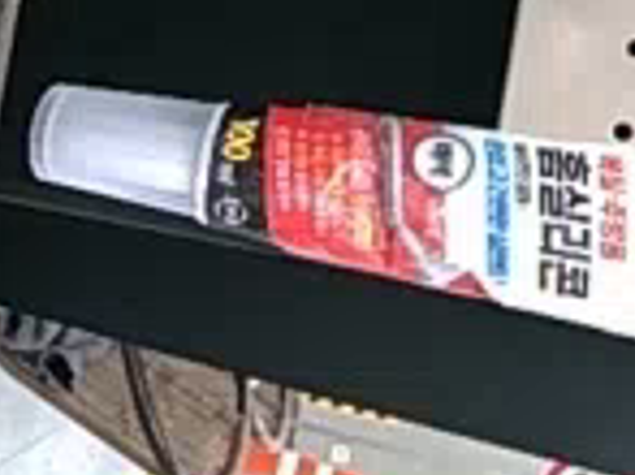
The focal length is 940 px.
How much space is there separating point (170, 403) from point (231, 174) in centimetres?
130.5

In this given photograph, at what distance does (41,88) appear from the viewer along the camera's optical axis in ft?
1.582

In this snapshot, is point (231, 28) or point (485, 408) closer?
point (485, 408)

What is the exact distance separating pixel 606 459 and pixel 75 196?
0.235 metres

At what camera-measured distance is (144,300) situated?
45.9cm

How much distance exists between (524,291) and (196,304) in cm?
23.4

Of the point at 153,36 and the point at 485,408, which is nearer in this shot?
the point at 485,408

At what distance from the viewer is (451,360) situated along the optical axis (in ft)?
1.376

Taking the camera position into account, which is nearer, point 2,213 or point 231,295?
point 231,295

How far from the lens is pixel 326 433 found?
4724 mm

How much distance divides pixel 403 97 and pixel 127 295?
0.165 meters

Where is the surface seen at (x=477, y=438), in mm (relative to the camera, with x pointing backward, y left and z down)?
(-419, -65, 83)

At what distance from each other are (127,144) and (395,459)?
4.577 meters

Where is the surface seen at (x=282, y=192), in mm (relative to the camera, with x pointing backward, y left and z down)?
(-245, 10, -12)

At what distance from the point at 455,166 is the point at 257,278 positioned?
21.5cm

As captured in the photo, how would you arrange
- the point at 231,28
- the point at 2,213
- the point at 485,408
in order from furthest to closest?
the point at 2,213 → the point at 231,28 → the point at 485,408

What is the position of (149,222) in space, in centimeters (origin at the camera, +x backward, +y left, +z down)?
(-33.3, 6.1, -0.6)

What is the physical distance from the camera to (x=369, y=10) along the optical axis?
0.430 metres

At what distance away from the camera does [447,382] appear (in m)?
0.421

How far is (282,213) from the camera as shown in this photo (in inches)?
9.73

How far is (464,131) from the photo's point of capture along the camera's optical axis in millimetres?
245

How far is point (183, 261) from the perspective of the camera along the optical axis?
45.2 cm

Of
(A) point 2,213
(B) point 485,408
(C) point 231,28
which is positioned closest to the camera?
(B) point 485,408
